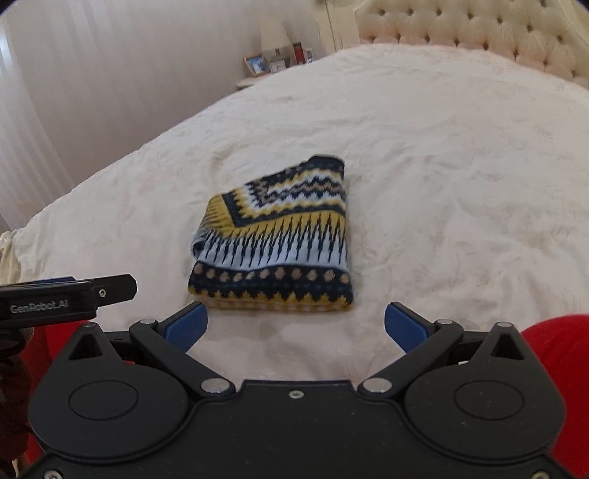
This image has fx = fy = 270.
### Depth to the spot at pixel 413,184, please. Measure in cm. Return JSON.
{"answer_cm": 38.6}

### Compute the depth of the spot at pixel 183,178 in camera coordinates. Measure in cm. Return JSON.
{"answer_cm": 56.9}

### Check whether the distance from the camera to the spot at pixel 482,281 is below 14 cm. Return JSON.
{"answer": false}

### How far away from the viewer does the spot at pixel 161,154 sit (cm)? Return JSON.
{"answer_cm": 70.9}

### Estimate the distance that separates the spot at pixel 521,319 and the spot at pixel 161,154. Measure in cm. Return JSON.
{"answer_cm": 88.6}

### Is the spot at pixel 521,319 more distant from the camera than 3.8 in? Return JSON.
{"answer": true}

